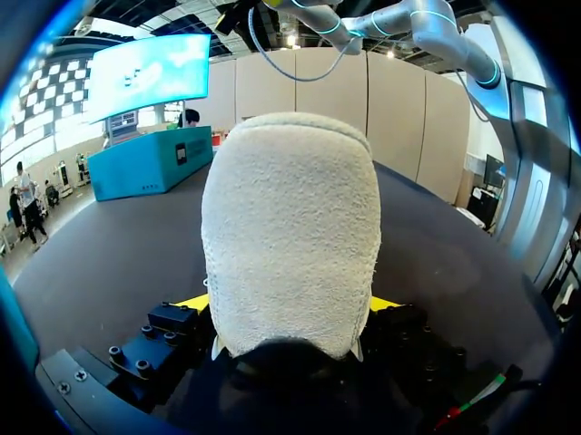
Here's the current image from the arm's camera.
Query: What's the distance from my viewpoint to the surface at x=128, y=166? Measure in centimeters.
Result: 31.9 centimeters
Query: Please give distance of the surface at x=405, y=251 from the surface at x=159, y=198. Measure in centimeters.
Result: 43.8 centimeters
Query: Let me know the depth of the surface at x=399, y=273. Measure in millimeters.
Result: 161 millimeters
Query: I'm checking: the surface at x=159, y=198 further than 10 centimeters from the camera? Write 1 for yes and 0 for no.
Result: 1
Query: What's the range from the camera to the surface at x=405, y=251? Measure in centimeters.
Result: 19.0 centimeters
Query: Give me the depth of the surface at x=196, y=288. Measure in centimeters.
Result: 14.6 centimeters
